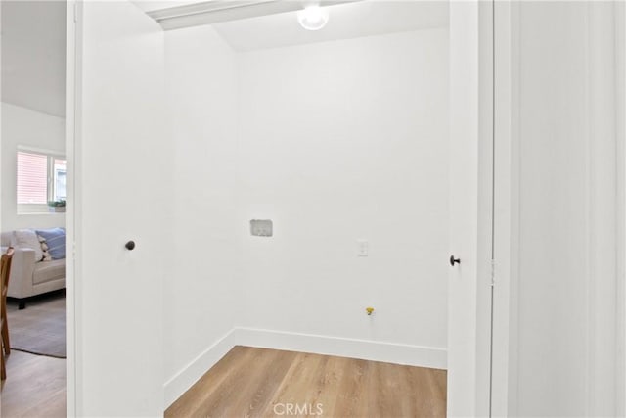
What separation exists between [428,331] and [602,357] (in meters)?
1.66

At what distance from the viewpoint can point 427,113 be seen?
87.7 inches

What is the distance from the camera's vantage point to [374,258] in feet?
7.70

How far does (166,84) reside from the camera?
69.4 inches

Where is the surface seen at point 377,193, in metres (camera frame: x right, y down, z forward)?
(0.49, -0.12, 2.33)

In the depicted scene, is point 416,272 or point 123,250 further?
point 416,272

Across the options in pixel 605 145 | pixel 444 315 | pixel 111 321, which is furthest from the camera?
pixel 444 315

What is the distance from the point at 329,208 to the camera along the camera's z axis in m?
2.42

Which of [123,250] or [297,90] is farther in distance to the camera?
[297,90]

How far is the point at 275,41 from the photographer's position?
242 centimetres

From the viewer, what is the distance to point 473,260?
33.7 inches

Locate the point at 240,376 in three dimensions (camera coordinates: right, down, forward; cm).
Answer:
(-49, 113, 207)

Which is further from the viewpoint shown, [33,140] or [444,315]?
[444,315]

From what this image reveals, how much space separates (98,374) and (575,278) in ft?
5.34

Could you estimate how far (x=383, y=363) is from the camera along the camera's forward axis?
7.44 ft

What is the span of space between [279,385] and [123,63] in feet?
6.45

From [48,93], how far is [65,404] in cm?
160

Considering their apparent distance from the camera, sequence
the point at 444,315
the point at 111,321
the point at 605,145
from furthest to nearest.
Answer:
the point at 444,315, the point at 111,321, the point at 605,145

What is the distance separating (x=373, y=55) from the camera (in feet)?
7.64

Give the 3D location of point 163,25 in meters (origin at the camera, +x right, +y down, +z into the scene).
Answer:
(-0.75, -0.92, 1.54)

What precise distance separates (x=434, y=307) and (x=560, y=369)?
1524mm

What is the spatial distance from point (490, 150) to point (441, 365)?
1.96m

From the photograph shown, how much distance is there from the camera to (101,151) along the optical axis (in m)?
1.20
